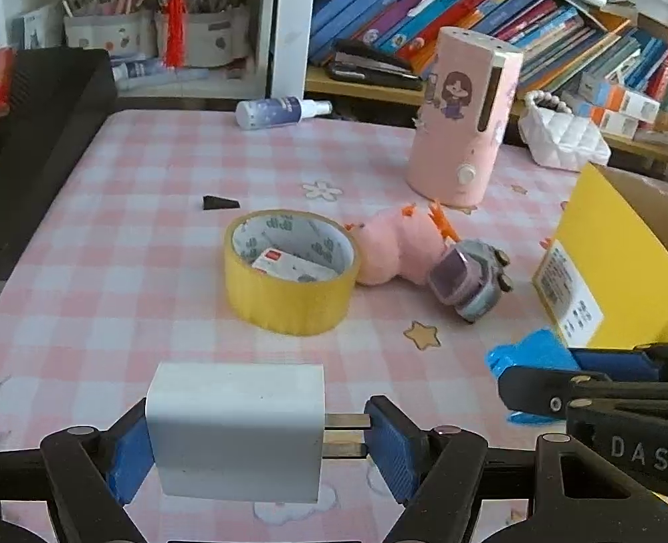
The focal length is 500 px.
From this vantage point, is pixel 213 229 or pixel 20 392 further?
pixel 213 229

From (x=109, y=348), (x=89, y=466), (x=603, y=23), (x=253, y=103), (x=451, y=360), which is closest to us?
(x=89, y=466)

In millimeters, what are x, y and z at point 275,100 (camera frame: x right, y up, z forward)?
(-65, 199, 556)

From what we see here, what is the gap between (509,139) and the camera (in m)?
0.683

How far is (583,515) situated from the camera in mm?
65

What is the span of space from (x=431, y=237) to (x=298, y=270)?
0.100m

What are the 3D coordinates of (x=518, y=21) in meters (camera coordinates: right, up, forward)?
(0.282, 0.365, 0.639)

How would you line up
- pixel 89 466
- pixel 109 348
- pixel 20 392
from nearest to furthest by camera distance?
1. pixel 89 466
2. pixel 20 392
3. pixel 109 348

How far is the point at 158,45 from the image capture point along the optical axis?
2.184 feet

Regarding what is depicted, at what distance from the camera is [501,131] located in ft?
1.479

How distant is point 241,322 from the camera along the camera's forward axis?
320mm

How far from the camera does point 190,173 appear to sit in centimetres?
46.0

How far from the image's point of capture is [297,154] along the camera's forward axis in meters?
0.522

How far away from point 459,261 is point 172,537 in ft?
0.806

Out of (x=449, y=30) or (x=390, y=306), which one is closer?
(x=390, y=306)

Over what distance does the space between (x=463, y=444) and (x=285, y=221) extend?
0.277 m

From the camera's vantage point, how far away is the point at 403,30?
0.636 m

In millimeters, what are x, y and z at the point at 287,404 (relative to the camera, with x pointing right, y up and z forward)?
(-12, -34, 124)

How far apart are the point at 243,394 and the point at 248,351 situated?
7.10 inches

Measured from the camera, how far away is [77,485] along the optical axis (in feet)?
0.231

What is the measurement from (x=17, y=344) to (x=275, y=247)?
194mm

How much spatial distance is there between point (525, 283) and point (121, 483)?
380mm
